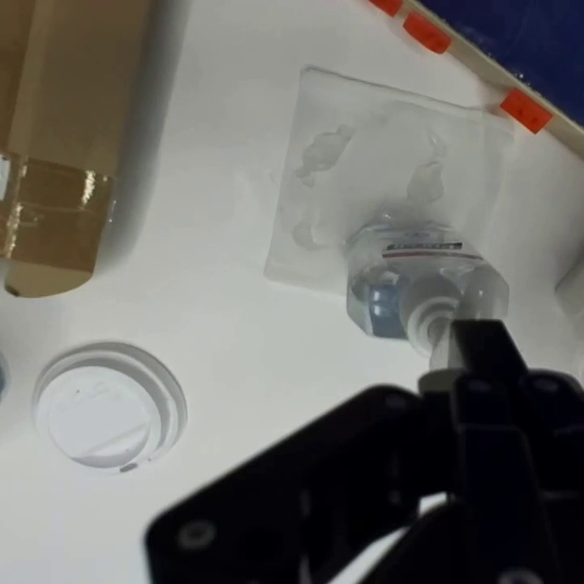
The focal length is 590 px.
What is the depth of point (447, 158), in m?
0.34
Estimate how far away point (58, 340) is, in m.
0.36
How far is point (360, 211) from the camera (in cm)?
34.7
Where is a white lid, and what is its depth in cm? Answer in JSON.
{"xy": [108, 398], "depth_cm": 35.9}
